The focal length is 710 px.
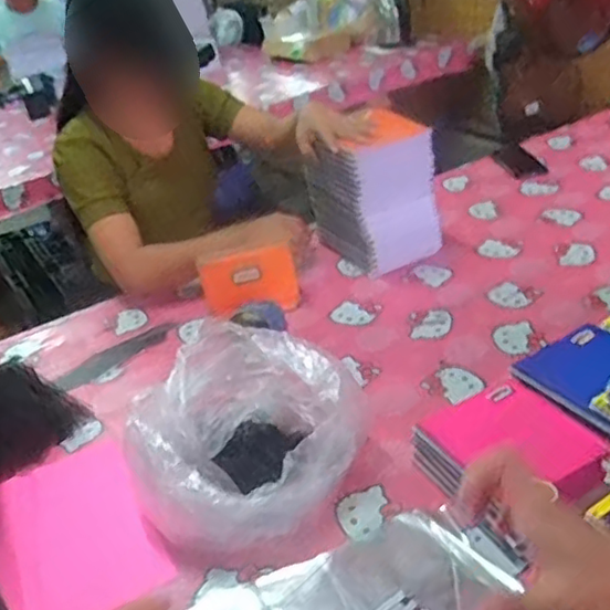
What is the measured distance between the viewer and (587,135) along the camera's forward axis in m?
1.755

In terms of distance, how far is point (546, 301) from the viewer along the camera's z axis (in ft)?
3.792

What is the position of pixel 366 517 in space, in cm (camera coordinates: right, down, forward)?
(7.2, 24.9, 82.6)

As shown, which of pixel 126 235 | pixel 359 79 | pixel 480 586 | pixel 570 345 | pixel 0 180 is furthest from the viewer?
pixel 359 79

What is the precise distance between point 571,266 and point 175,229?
0.836 m

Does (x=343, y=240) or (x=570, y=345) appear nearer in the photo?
(x=570, y=345)

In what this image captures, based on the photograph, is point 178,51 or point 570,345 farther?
point 178,51

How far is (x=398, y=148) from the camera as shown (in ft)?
3.949

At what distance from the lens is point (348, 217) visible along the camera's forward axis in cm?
130.1

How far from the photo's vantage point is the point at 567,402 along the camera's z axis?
860mm

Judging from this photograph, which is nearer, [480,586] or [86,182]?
[480,586]

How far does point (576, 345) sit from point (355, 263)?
19.96 inches

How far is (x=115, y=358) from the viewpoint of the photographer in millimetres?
1209

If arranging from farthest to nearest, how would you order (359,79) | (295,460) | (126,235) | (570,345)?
(359,79), (126,235), (570,345), (295,460)

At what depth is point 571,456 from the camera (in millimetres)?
808

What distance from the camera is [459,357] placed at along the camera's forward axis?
3.522 feet

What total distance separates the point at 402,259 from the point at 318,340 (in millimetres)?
243

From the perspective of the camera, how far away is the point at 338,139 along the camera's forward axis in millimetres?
1223

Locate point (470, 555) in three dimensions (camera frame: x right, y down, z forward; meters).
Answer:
(0.175, 0.265, 0.743)

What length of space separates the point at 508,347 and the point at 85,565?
25.92 inches

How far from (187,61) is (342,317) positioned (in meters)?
0.636

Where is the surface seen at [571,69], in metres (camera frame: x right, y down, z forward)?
(0.926, -0.818, 2.469)

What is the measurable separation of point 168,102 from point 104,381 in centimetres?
63.2
